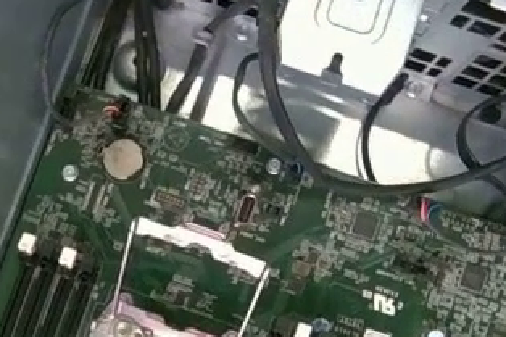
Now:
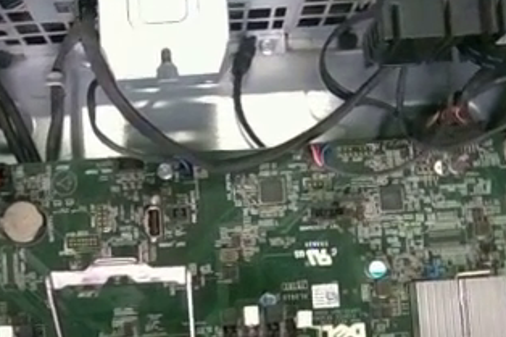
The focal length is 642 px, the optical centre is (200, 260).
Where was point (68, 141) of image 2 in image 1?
[192, 101]
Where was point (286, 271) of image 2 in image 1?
[347, 305]
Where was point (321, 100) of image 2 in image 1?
[442, 160]
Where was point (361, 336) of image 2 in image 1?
out of view
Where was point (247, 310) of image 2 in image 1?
[300, 326]
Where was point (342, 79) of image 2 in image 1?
[474, 148]
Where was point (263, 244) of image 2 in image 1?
[337, 271]
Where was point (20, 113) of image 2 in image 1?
[159, 58]
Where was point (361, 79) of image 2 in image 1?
[493, 156]
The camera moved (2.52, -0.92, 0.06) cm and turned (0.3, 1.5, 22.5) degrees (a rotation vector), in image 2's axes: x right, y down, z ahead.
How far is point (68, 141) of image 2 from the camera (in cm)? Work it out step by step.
Match in image 1: (192, 101)
Lens distortion: small
With the camera's turn undone = (192, 101) rotated by (-0.3, -1.5, -22.5) degrees = (116, 123)
Parallax in x = 116 - 68 = 48 px
Pixels from centre = 116 - 200 = -84 px
Depth = (focal length * move right - pixels from centre * move ahead) / parallax = (642 * 2.52 - (-84) * 0.06) / 48 = (1617.84 - (-5.04)) / 48 = 1622.88 / 48 = 33.8 cm
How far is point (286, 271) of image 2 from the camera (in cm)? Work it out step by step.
Match in image 1: (347, 305)
Lens distortion: small
With the camera's turn undone = (347, 305) rotated by (-0.3, -1.5, -22.5) degrees = (336, 252)
Parallax in x = 336 - 286 = 50 px
Pixels from centre = 336 - 200 = 136 px
Depth = (focal length * move right - pixels from centre * move ahead) / parallax = (642 * 2.52 - 136 * 0.06) / 50 = (1617.84 - 8.16) / 50 = 1609.68 / 50 = 32.2 cm
